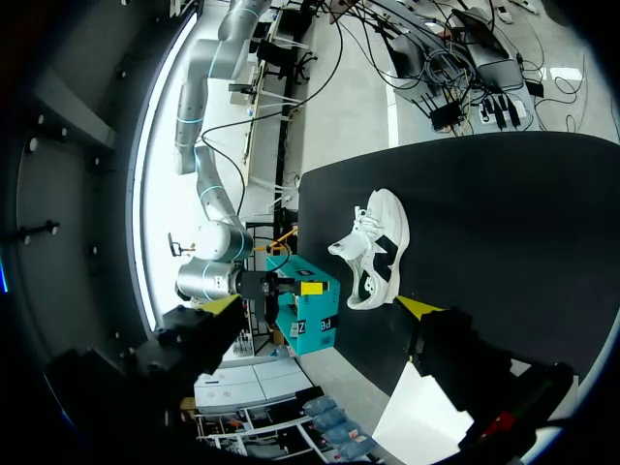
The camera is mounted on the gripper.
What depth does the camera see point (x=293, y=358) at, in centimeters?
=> About 312.7cm.
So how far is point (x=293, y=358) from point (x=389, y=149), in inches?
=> Somewhere around 149.0in.
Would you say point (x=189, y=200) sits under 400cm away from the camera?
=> yes
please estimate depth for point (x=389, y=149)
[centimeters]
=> 48.0cm or so.
